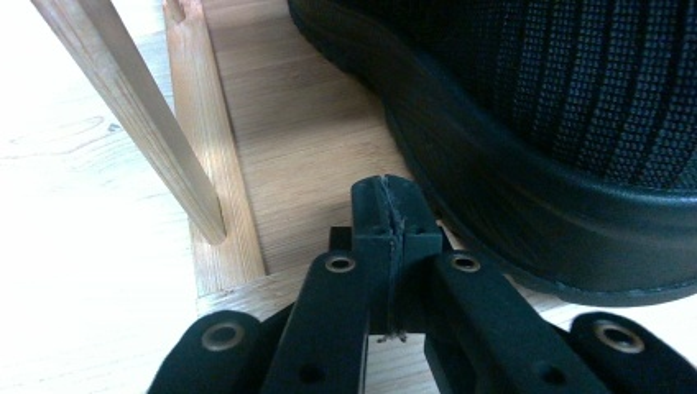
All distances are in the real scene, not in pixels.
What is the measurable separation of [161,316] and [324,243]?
0.054 m

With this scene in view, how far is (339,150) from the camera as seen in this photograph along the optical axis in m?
0.140

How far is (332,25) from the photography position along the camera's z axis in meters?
0.152

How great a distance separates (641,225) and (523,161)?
0.083 feet

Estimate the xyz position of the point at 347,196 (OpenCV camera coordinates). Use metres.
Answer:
(0.000, 0.000, 0.128)

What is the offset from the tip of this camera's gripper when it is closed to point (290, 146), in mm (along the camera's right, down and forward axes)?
(-33, -27, 27)

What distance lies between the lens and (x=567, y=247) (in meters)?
0.083

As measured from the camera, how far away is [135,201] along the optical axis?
0.132 metres

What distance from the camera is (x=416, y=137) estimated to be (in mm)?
120

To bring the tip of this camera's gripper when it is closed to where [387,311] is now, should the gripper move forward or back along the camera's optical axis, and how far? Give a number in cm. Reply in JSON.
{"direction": "back", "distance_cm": 3.5}

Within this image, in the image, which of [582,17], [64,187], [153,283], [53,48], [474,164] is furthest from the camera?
[53,48]

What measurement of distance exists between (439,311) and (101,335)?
100 mm

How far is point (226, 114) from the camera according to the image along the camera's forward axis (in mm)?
148

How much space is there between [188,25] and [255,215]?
5.13 inches

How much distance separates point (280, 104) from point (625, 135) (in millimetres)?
124

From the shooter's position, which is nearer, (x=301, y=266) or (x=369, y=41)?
(x=301, y=266)

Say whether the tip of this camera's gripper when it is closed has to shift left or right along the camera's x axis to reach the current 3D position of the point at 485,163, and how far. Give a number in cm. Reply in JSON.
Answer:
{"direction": "right", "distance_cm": 2.5}

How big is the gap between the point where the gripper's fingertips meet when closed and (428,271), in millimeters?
40

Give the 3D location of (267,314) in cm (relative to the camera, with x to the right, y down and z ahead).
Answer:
(-2.0, 2.8, 8.7)

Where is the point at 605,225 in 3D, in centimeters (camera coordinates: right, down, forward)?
(5.3, 0.6, 7.3)

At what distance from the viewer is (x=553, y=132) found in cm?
7.4

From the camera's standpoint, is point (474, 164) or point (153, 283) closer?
point (474, 164)

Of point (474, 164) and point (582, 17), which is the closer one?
point (582, 17)

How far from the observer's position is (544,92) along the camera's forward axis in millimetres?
73

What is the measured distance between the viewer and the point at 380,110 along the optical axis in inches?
6.00

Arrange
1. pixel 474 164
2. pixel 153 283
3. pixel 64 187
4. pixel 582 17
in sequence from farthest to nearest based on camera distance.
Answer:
1. pixel 64 187
2. pixel 153 283
3. pixel 474 164
4. pixel 582 17
